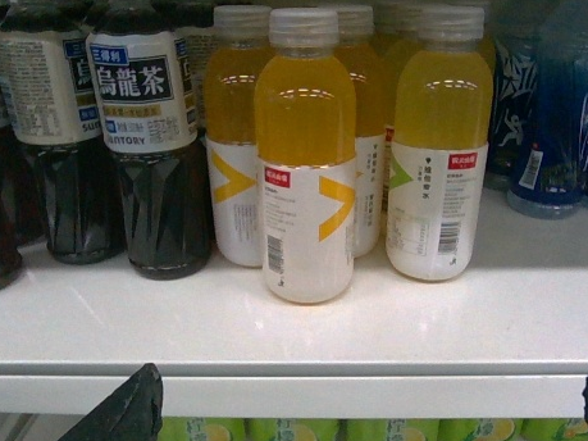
(1) Tell me the distance from the viewpoint to the point at [276, 113].
Options: 30.9 cm | 14.3 cm | 6.6 cm
Solution: 30.9 cm
(2) Tell me if the point at [258, 86] is farther away than the point at [59, 132].
Options: Yes | No
Solution: No
(3) Depth to the point at [395, 108], please.
Options: 65.2 cm | 36.1 cm | 117.7 cm | 20.0 cm
Solution: 36.1 cm
(4) Does the point at [387, 369] or the point at [238, 72] sit farther from the camera?
Options: the point at [387, 369] | the point at [238, 72]
Solution: the point at [238, 72]
(5) What is the distance between the camera and the point at [204, 358]?
Options: 8.6 cm | 4.5 cm | 16.4 cm | 31.2 cm
Solution: 31.2 cm
(6) For the log: distance between the point at [258, 86] and the point at [204, 358]?
Options: 72.7 cm | 16.9 cm | 35.1 cm | 150.7 cm
Solution: 16.9 cm
